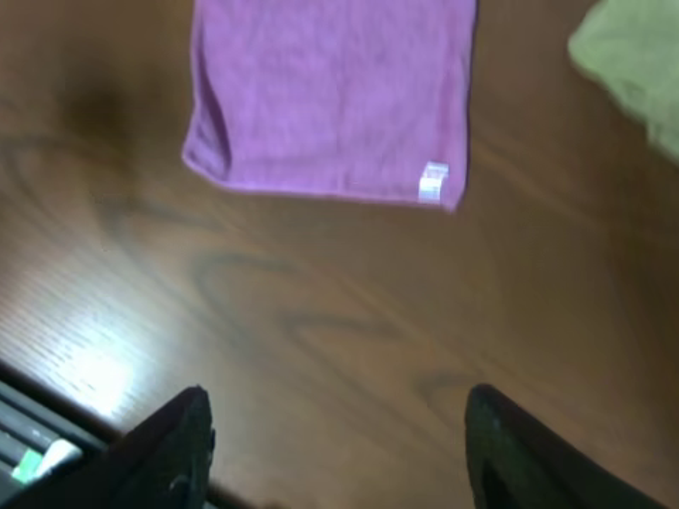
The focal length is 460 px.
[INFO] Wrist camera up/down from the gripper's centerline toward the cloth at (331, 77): up
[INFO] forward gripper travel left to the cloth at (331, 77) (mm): 405
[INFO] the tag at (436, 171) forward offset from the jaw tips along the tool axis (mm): 365
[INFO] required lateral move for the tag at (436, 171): right
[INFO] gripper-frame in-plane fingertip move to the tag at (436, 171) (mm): right by 98, down by 42
